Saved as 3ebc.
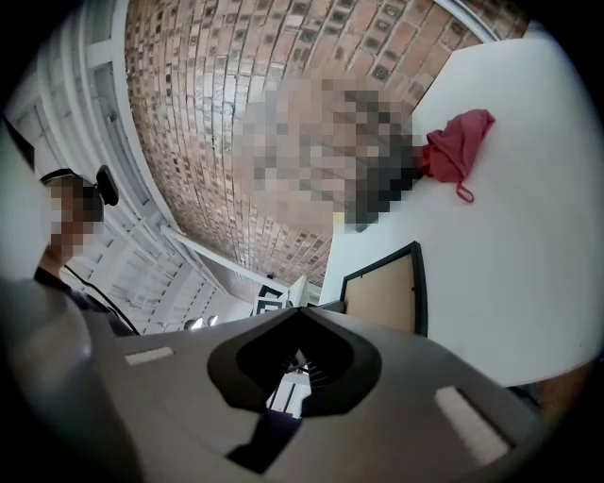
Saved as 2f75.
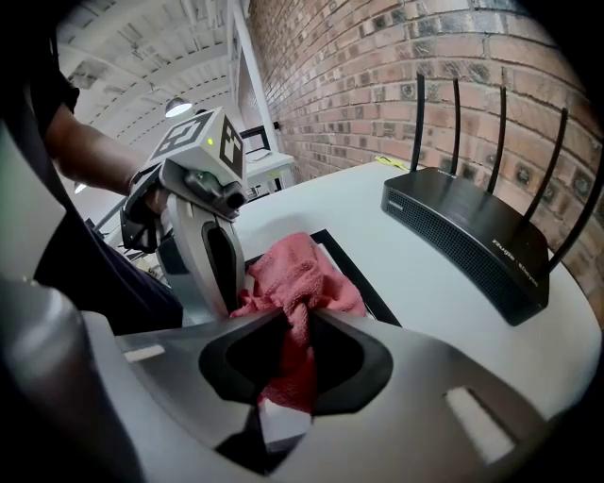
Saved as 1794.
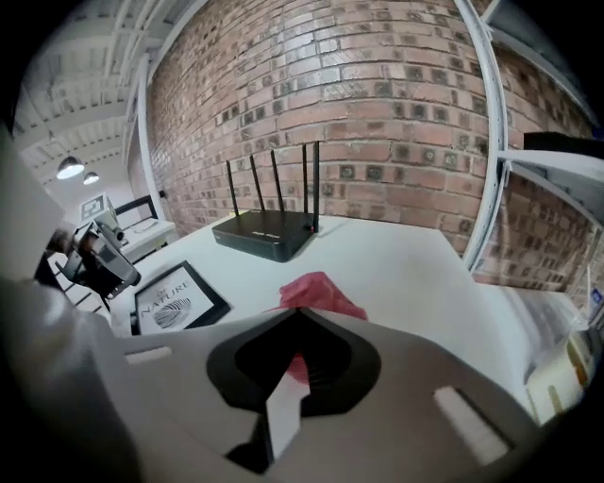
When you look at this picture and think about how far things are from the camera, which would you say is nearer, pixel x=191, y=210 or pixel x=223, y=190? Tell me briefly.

Should be pixel x=223, y=190.

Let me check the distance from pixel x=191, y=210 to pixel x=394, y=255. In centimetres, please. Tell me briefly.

Just about 135.3 cm.

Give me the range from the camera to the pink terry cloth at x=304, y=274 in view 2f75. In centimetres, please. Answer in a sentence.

Its depth is about 11.1 cm.

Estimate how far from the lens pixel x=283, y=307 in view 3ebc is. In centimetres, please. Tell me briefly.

About 25.5 cm.

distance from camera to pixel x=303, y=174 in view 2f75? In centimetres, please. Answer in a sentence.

The camera is 127.6 cm from pixel x=303, y=174 in view 2f75.

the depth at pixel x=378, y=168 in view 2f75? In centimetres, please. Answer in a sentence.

Its depth is about 34.3 cm.

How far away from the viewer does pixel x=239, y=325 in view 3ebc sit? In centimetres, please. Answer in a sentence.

Pixel x=239, y=325 in view 3ebc sits about 7.1 cm away.

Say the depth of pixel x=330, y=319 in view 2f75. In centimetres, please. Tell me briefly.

Roughly 8.2 cm from the viewpoint.

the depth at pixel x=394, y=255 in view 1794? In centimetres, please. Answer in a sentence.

I'd estimate 26.3 cm.

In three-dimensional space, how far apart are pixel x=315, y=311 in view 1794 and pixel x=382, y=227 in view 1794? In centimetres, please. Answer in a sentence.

The distance is about 37.2 cm.

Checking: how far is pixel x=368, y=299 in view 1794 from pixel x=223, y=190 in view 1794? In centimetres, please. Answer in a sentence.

I'd say 81.4 cm.

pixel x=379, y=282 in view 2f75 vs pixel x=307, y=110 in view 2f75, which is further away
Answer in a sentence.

Pixel x=307, y=110 in view 2f75 is the more distant one.

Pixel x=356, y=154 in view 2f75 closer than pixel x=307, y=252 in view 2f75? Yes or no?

no

